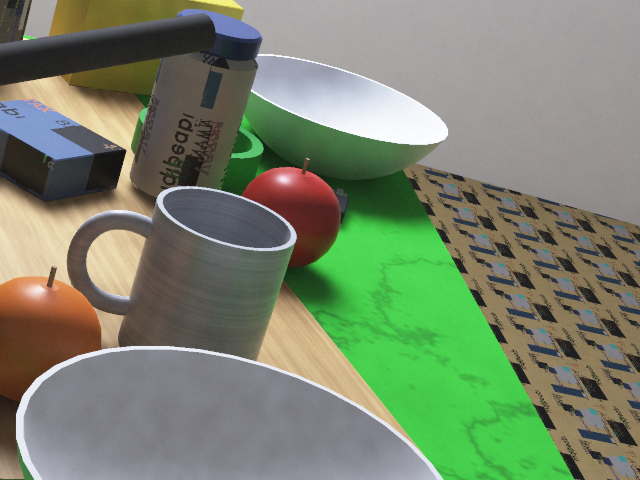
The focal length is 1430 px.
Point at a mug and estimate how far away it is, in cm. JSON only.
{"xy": [194, 271], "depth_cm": 70.4}
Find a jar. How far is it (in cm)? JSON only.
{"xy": [197, 111], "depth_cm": 91.2}
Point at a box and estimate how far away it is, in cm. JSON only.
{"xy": [54, 153], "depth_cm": 88.6}
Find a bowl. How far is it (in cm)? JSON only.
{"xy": [341, 111], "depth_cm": 119.9}
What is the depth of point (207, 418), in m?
0.651
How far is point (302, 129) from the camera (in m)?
1.050
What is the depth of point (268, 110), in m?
1.058
